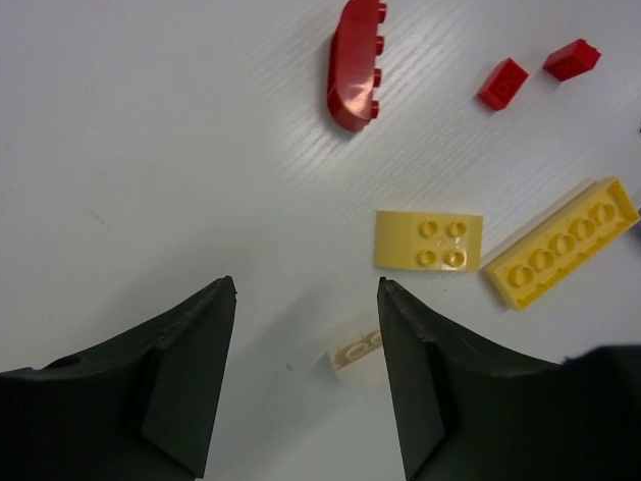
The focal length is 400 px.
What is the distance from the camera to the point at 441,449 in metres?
0.076

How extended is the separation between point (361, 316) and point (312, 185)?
3.18 inches

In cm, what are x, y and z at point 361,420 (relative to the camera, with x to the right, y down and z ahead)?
(2.5, 10.9, 24.0)

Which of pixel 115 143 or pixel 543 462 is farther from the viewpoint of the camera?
pixel 115 143

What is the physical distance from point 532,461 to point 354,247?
18.2 centimetres

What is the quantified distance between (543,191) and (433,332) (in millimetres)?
192

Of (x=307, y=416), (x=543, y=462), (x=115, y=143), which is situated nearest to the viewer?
(x=543, y=462)

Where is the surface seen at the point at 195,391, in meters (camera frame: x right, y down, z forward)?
(-0.034, 0.041, 0.107)

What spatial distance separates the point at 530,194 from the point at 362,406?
0.537 feet

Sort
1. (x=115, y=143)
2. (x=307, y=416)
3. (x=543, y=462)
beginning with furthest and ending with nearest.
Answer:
(x=307, y=416)
(x=115, y=143)
(x=543, y=462)

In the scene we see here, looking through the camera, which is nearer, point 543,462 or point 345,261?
point 543,462

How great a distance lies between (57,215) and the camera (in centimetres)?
20.8

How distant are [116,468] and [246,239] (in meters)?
0.157

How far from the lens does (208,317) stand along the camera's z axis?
11.9 centimetres

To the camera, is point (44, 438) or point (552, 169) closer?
point (44, 438)

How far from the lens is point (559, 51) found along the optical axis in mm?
226

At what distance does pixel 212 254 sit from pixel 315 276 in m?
0.059

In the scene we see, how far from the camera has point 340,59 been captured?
192mm

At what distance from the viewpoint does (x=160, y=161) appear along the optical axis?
8.35 inches

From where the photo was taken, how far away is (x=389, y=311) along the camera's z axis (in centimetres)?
12.8

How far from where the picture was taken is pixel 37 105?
202 mm

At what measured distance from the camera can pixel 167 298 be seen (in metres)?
0.219

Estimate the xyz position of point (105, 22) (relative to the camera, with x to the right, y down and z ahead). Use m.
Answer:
(-0.110, -0.111, 0.203)
